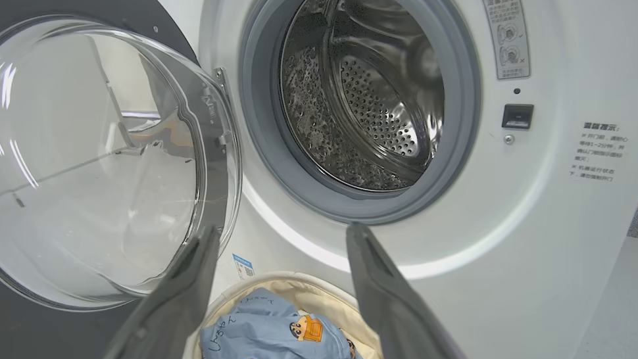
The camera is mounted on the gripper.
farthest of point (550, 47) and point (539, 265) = Point (539, 265).
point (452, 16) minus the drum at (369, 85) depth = -45.0 centimeters.
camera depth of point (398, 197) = 42.5 centimeters.
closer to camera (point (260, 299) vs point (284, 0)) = Point (284, 0).
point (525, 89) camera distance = 29.8 centimeters.
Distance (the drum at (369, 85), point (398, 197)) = 40.5 centimeters.
